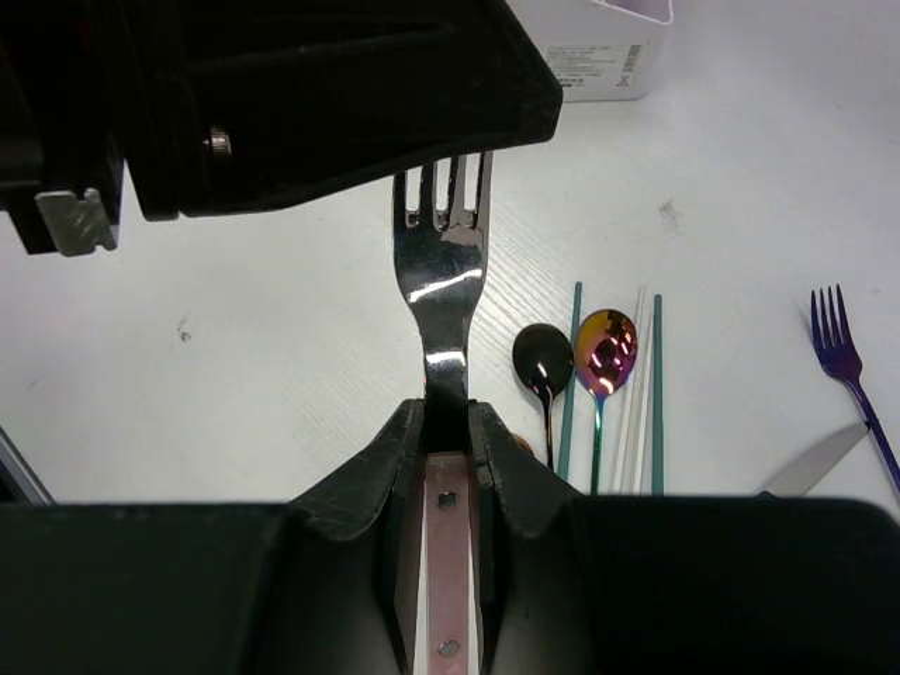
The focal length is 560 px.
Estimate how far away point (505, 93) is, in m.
0.110
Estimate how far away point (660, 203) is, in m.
0.388
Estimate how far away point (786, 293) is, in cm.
36.1
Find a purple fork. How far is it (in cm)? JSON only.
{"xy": [841, 364], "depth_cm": 34.3}
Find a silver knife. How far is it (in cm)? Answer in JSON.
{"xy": [817, 460], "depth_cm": 33.0}
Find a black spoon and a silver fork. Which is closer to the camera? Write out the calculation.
Black spoon: pixel (542, 350), depth: about 35.4 cm
Silver fork: pixel (439, 245), depth: about 13.8 cm
Compare the depths: 13.8 < 35.4
Closer: silver fork
